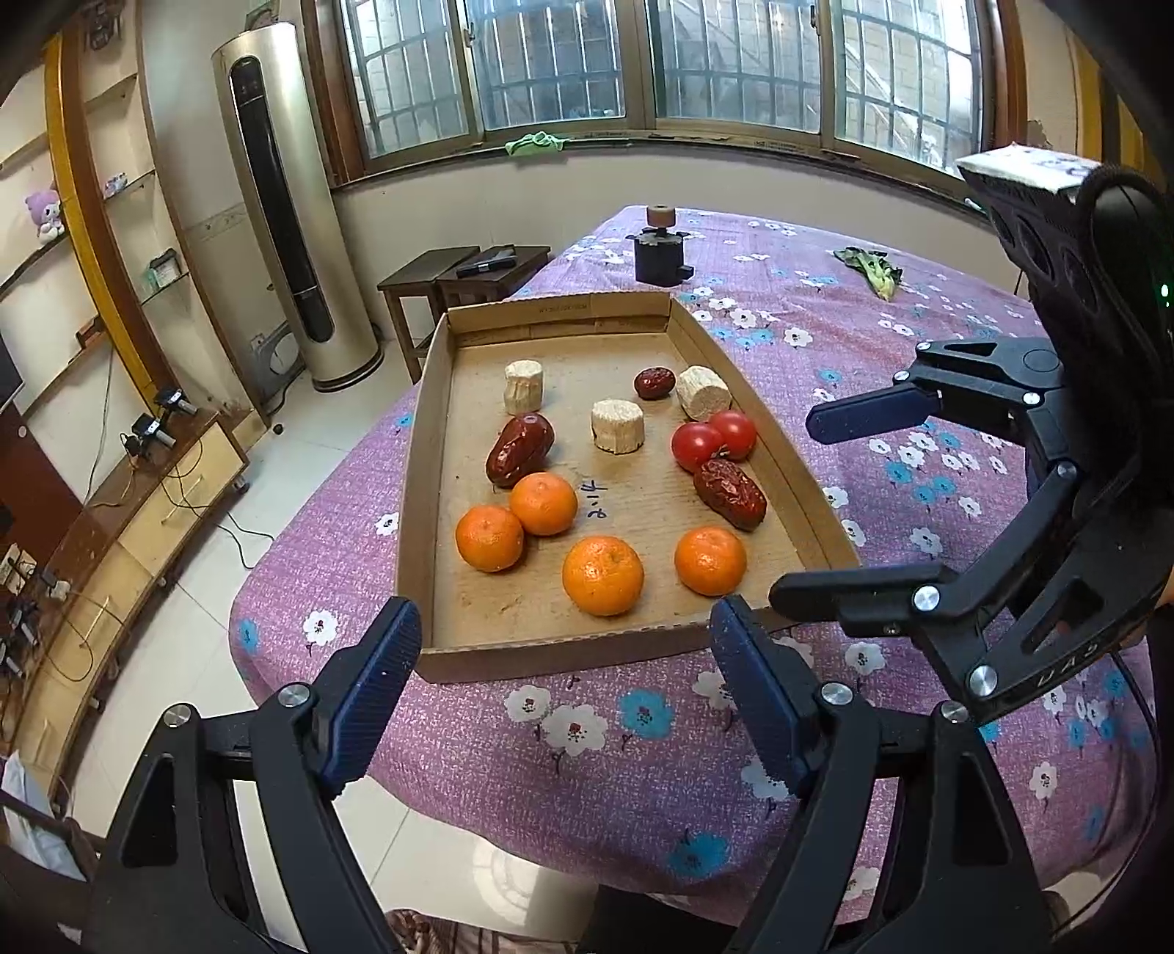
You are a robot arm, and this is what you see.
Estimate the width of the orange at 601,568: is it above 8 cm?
no
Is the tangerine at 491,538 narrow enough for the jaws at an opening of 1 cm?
no
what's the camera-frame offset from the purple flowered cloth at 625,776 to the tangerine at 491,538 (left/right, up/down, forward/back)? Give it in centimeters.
5.8 cm to the left / 9.2 cm up / 5.3 cm forward
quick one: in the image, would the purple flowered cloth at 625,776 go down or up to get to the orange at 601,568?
up
